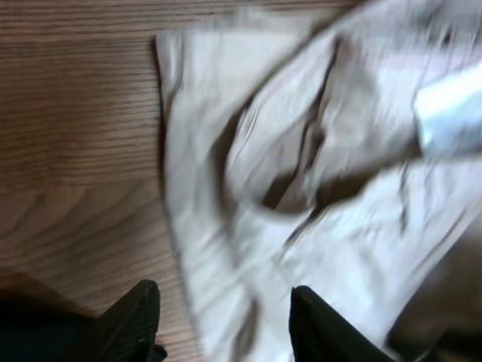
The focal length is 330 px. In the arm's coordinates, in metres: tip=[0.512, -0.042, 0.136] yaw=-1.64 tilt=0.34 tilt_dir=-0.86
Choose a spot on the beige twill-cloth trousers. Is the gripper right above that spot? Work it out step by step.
Beige twill-cloth trousers: at (311, 204)
Spot straight below the gripper: (177, 187)
Gap right in the picture: about 0.102 m
Gap up in the picture: about -0.018 m
Picture right, in the arm's axes = (cos(yaw), sin(yaw)) = (cos(-1.64), sin(-1.64)) = (-0.069, -0.998)
Picture up, in the arm's axes = (-sin(yaw), cos(yaw)) = (0.998, -0.069)
Move = gap right * picture right + gap up * picture up = 0.102 * (-0.069, -0.998) + (-0.018) * (0.998, -0.069) = (-0.025, -0.101) m
Target = tip + move = (0.512, -0.042) + (-0.025, -0.101) = (0.487, -0.143) m
Distance to move = sqrt((-0.025)^2 + (-0.101)^2) = 0.104 m
Lined up (within 0.02 m)? 0.104 >= 0.02, so no
